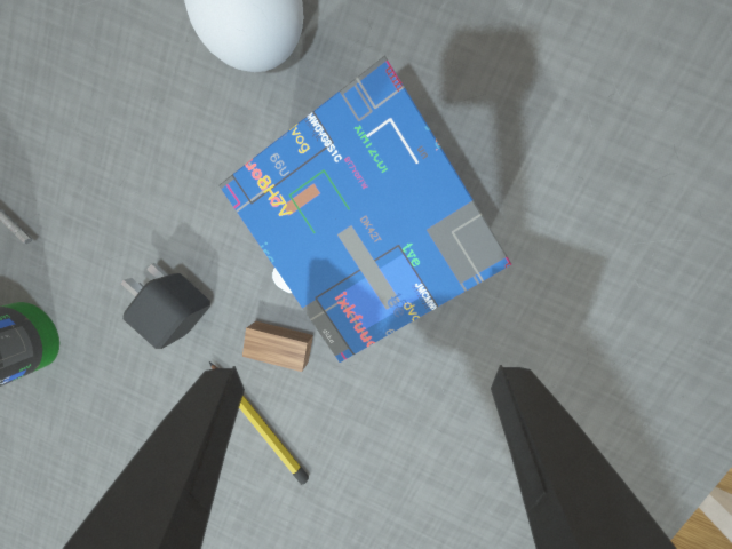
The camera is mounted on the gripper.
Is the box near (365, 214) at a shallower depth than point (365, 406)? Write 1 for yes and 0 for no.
1
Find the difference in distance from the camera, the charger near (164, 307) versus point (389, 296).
0.067 m
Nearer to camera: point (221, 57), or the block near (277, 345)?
Point (221, 57)
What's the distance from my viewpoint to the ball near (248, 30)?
0.189 m
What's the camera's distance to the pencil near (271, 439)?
0.294 m
